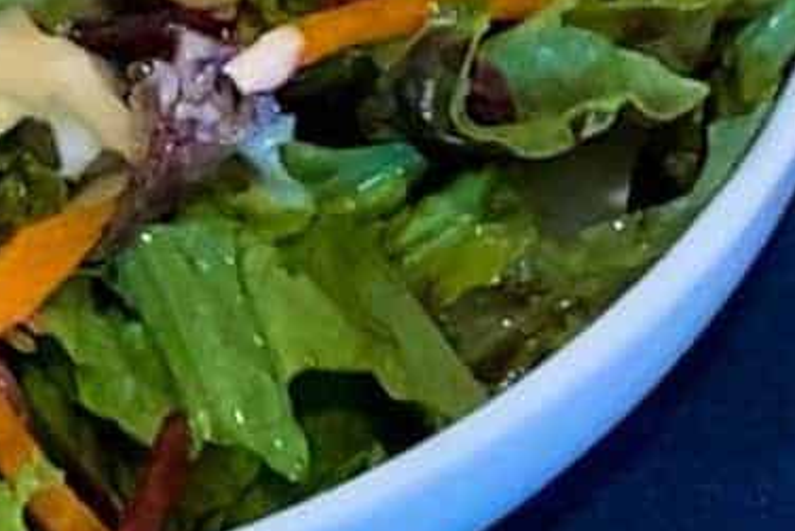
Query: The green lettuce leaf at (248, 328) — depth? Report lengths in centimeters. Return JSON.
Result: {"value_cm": 53}
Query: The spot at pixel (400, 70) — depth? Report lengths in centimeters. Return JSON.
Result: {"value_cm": 54}
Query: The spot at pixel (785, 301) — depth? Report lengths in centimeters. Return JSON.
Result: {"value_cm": 59}
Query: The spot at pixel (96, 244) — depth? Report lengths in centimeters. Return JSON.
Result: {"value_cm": 53}
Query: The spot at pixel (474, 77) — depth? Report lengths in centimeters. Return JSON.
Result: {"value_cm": 54}
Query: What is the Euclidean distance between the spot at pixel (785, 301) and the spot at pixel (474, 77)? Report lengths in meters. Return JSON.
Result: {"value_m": 0.07}
